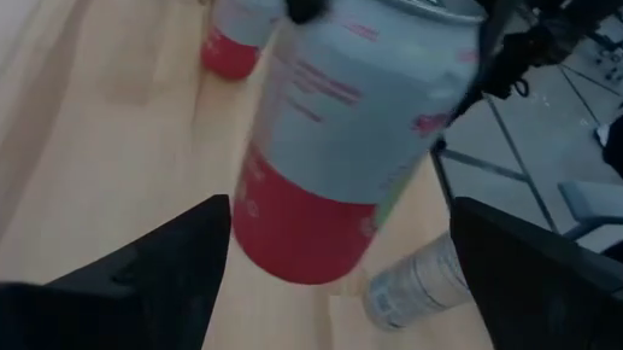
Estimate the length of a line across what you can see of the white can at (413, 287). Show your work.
Actual size ≈ 4.8 cm
Edge pixels: (402, 260), (425, 316)
Size in pixels = √((425 - 402)² + (316 - 260)²) = 61 px
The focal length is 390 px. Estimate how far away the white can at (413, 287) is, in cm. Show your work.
Distance from the camera = focal length × actual size / size in pixels = 390 × 4.8 / 61 = 30.7 cm
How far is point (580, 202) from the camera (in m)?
0.793
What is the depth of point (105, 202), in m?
0.309
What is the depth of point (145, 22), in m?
0.454
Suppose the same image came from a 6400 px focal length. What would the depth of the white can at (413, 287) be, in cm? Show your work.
Distance from the camera = focal length × actual size / size in pixels = 6400 × 4.8 / 61 = 503.6 cm
